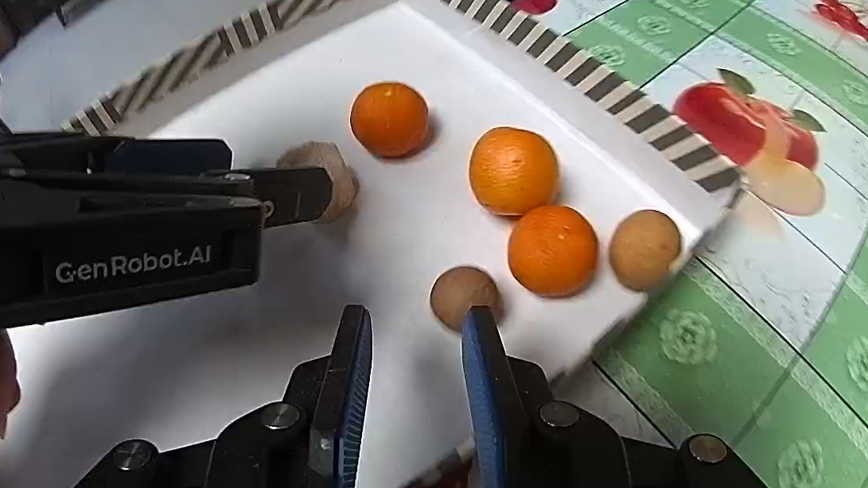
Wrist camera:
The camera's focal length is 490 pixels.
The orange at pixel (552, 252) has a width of 0.03 meters.
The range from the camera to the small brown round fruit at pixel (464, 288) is 0.16 meters.
